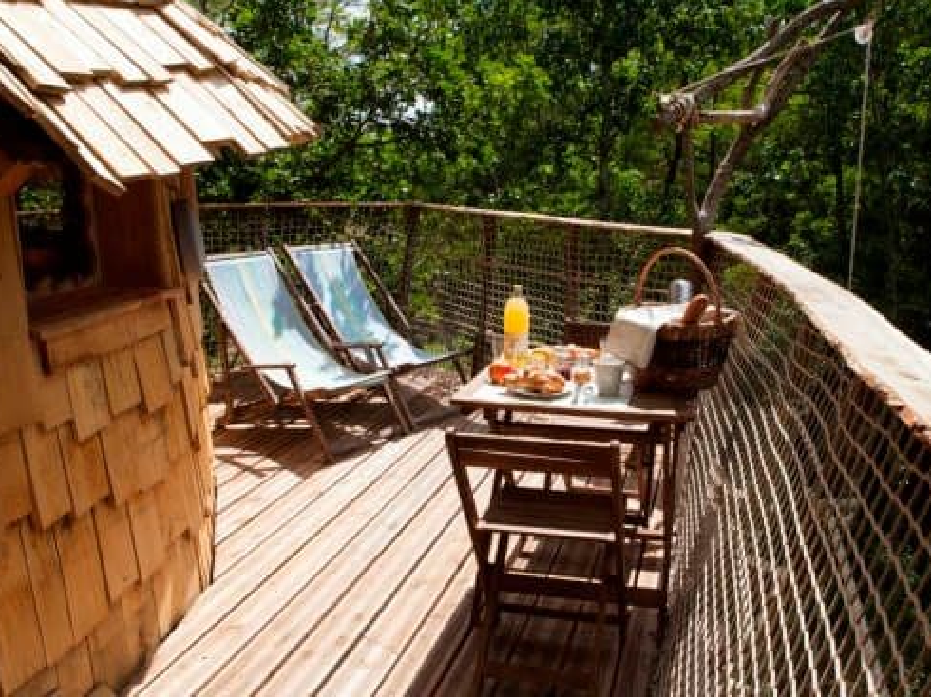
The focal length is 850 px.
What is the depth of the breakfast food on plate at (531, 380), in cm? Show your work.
Endpoints: (505, 378), (566, 385)
Actual size ≈ 21.9 cm
Apparent size = √((566 - 505)² + (385 - 378)²) = 61 px
Depth = focal length · actual size / apparent size = 850 · 21.9 / 61 = 305.2 cm
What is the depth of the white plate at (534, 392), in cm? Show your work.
Endpoints: (506, 392), (570, 391)
Actual size ≈ 23.0 cm
Apparent size = √((570 - 506)² + (392 - 391)²) = 64 px
Depth = focal length · actual size / apparent size = 850 · 23.0 / 64 = 305.5 cm
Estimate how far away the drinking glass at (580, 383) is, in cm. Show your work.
Endpoints: (582, 356), (580, 404)
Actual size ≈ 18.3 cm
Apparent size = √((582 - 580)² + (404 - 356)²) = 48 px
Depth = focal length · actual size / apparent size = 850 · 18.3 / 48 = 324.1 cm
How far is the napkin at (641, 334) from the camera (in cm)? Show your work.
Endpoints: (683, 303), (636, 368)
Actual size ≈ 28.2 cm
Apparent size = √((683 - 636)² + (368 - 303)²) = 80 px
Depth = focal length · actual size / apparent size = 850 · 28.2 / 80 = 299.6 cm
